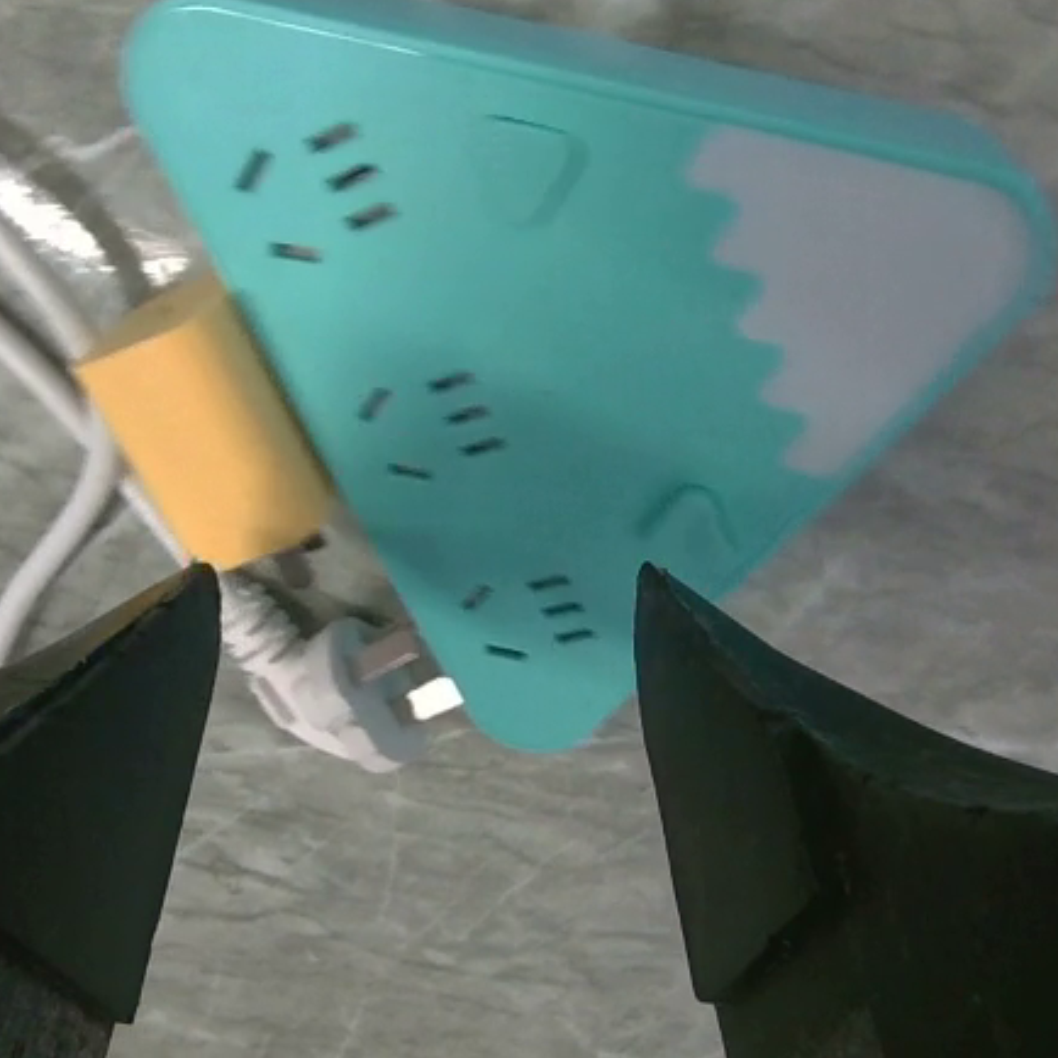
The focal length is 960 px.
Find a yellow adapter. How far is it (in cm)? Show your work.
Pixel: (198, 420)
Edge pixels: (135, 474), (278, 390)
Apparent size = √((278 - 135)² + (474 - 390)²) = 166 px
True size ≈ 2.7 cm
Distance from the camera = focal length · true size / apparent size = 960 · 2.7 / 166 = 15.6 cm
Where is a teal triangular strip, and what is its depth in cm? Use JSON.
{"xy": [635, 305], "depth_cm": 14.3}
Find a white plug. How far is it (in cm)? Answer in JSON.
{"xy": [364, 686], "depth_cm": 19.7}
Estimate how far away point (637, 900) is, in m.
0.256
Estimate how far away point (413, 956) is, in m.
0.269
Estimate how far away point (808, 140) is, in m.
0.127
